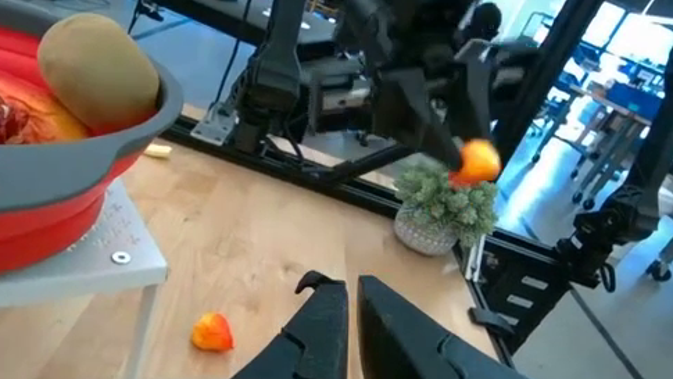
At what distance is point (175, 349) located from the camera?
13.77 inches

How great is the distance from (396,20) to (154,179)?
14.39 inches

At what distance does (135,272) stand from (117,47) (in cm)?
11.1

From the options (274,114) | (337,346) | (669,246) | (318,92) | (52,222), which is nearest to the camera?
(337,346)

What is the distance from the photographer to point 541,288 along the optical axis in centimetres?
78.1

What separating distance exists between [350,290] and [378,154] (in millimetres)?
260

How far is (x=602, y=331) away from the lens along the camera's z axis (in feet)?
8.305

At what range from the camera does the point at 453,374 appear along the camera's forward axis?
0.061 meters

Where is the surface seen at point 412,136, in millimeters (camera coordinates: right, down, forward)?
(56, -39, 341)

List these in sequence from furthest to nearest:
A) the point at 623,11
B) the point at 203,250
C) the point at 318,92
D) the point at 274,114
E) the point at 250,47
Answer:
the point at 623,11, the point at 250,47, the point at 274,114, the point at 203,250, the point at 318,92

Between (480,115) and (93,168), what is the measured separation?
265 mm

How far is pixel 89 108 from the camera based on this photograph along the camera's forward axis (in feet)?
0.680

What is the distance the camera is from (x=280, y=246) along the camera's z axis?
541 millimetres

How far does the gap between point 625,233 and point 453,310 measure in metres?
0.362

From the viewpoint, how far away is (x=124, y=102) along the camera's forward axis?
210 millimetres

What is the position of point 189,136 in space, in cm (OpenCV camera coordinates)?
(-22.4, -7.9, 67.2)

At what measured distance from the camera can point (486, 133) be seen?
321 millimetres

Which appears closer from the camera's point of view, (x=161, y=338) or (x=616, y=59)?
(x=161, y=338)

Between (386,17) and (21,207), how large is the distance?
0.314 meters

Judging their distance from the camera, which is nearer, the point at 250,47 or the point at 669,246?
the point at 250,47

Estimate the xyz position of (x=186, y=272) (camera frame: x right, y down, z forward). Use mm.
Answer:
(-149, 83, 434)

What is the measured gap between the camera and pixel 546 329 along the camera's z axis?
91.32 inches

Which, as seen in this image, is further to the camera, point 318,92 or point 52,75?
point 318,92
